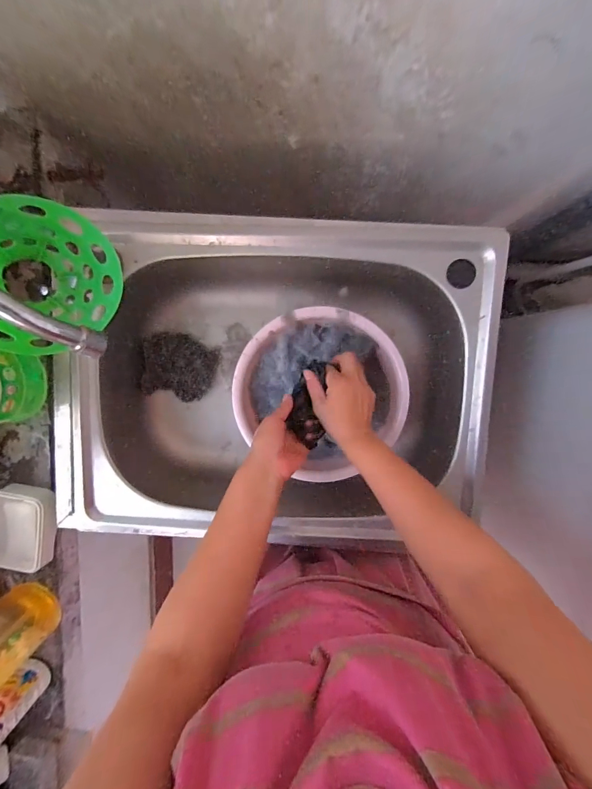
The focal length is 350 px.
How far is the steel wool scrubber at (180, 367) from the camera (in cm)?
64.1
